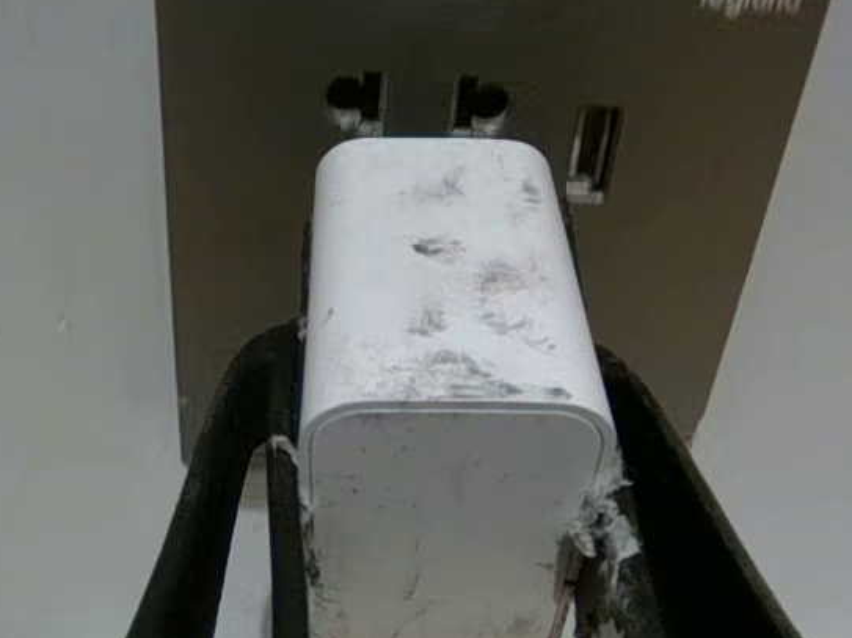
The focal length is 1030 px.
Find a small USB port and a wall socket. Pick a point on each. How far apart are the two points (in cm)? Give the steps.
Small USB port: at (595, 146), depth: about 14.6 cm
Wall socket: at (595, 39), depth: about 13.8 cm
Gap in the image plane: about 1.3 cm
Depth gap = 14.6 - 13.8 = 0.8 cm
Distance = sqrt(gap in the image plane^2 + depth gap^2) = sqrt(1.3^2 + 0.8^2) = 1.5 cm
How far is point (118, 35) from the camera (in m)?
0.14
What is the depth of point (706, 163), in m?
0.15
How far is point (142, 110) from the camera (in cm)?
15.0
